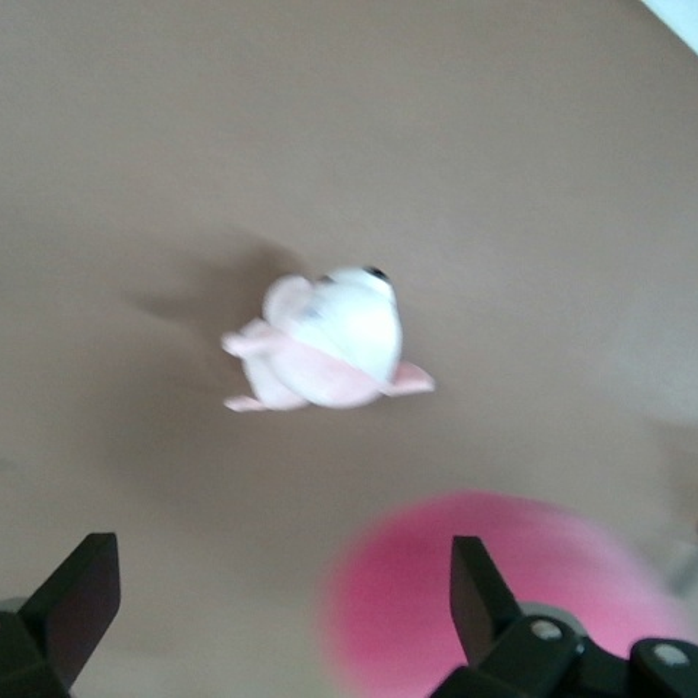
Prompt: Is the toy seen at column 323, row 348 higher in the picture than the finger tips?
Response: yep

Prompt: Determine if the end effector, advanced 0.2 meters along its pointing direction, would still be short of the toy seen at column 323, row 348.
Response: yep

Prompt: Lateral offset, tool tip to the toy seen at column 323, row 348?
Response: 12 millimeters to the right

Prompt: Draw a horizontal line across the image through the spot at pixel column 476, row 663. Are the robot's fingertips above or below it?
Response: above

